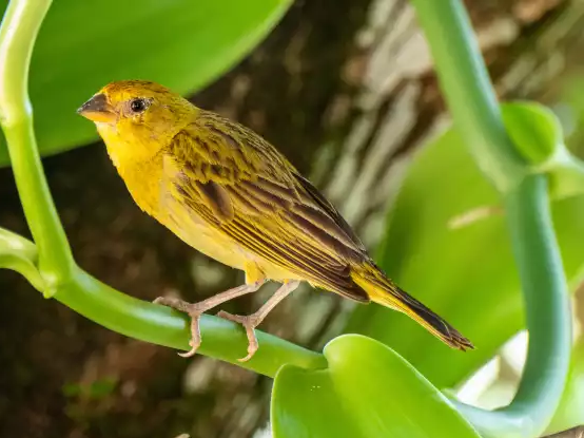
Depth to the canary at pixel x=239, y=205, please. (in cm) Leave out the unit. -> 30.9
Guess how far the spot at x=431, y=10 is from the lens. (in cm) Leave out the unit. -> 36.0
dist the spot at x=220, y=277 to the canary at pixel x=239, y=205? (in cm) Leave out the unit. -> 9.7
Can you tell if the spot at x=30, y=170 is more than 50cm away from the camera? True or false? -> false
